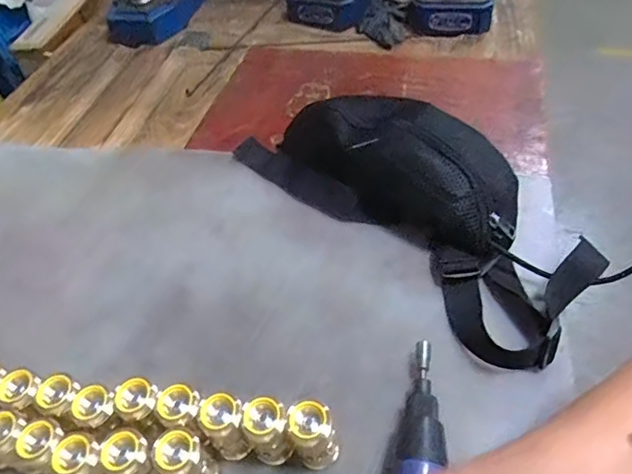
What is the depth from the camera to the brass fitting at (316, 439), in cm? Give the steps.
Edges: (303, 400), (319, 470)
Actual span across the line of sight ≈ 5.2 cm
Apparent span = √((319 − 303)² + (470 − 400)²) = 72 px
Focal length ≈ 500 px
Depth = focal length × actual span ÷ apparent span = 500 × 5.2 ÷ 72 = 36.1 cm
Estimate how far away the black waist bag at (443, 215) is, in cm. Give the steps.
Edges: (293, 117), (560, 338)
Actual span across the line of sight ≈ 35.9 cm
Apparent span = √((560 − 293)² + (338 − 117)²) = 347 px
Depth = focal length × actual span ÷ apparent span = 500 × 35.9 ÷ 347 = 51.7 cm
